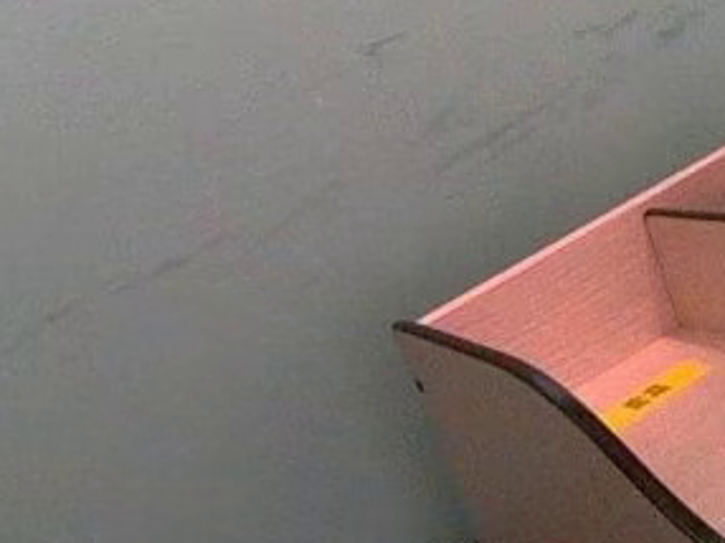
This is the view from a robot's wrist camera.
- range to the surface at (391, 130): 47.5 cm.
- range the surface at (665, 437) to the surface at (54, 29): 29.8 cm.
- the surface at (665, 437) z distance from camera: 41.4 cm.
